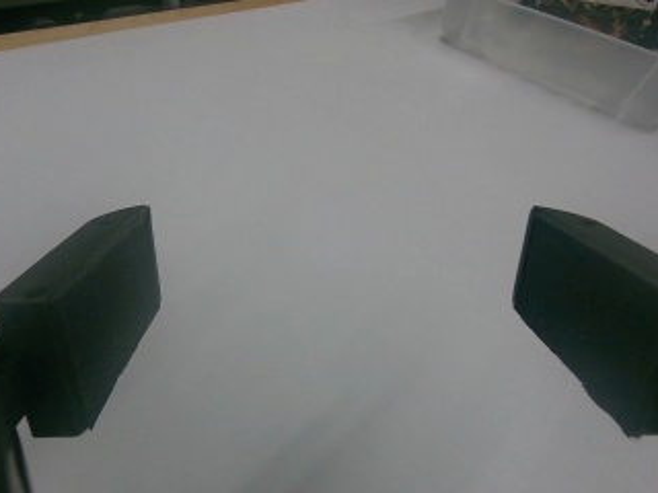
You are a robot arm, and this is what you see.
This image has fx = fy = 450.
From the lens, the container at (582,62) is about 37.3 centimetres away.
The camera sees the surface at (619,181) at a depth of 30.7 centimetres.
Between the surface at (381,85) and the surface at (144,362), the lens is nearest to the surface at (144,362).
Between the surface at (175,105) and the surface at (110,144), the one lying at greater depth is the surface at (175,105).
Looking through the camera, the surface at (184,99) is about 28.9 centimetres away.
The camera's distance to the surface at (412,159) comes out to 28.3 centimetres.
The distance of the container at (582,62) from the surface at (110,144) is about 36.6 centimetres.
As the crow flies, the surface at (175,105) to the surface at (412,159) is 15.4 centimetres.
